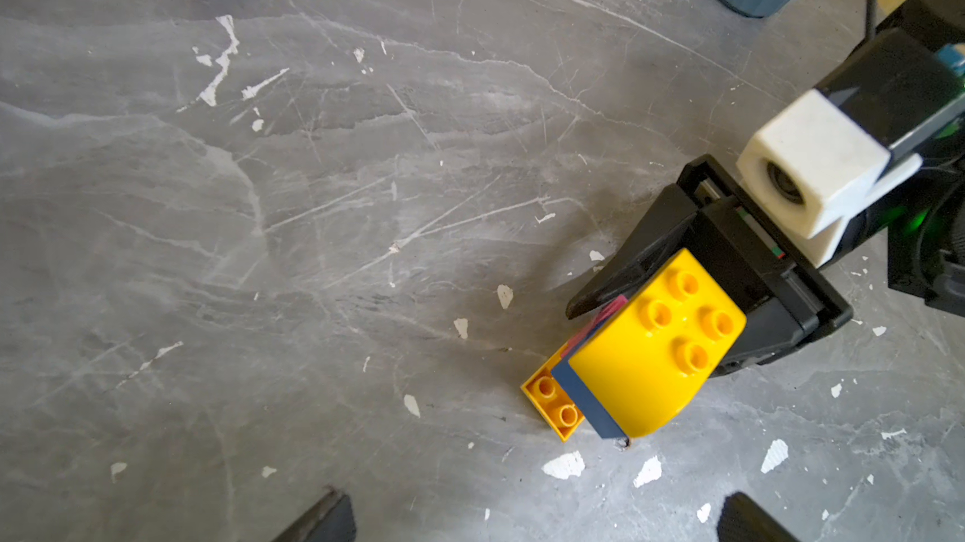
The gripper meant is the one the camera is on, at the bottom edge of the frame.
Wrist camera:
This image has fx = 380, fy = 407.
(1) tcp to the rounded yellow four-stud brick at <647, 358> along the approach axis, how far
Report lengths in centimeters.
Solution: 4.0 cm
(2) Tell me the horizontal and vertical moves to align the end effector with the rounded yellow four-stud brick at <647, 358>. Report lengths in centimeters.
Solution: Right by 3.8 cm / up by 1.6 cm
